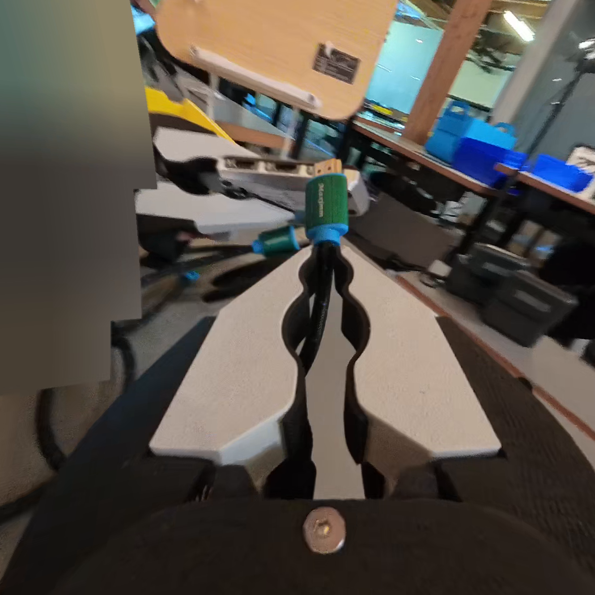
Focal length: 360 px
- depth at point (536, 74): 3162 millimeters
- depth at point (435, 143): 2062 millimeters
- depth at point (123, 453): 68 millimeters
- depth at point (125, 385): 234 millimeters
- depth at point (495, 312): 452 millimeters
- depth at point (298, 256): 123 millimeters
